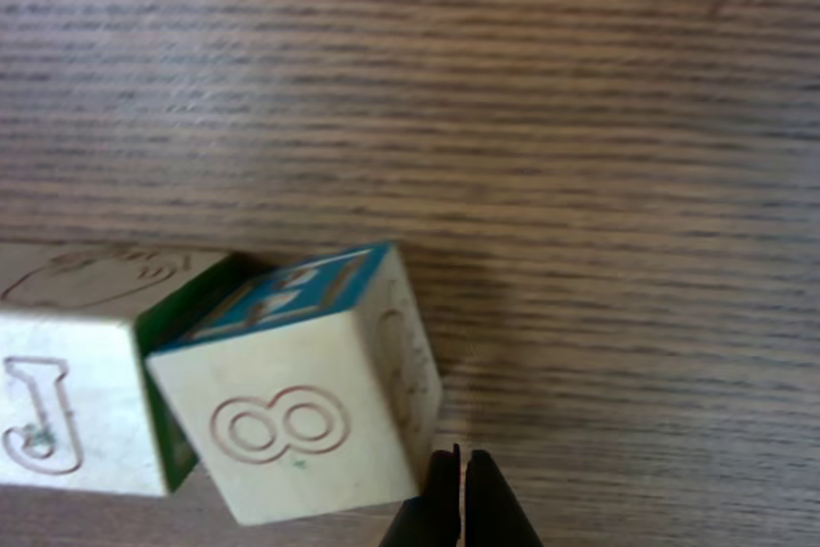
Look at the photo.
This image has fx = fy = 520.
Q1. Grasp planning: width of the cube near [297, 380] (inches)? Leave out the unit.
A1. 1.5

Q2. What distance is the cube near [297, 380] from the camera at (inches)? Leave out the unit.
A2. 2.7

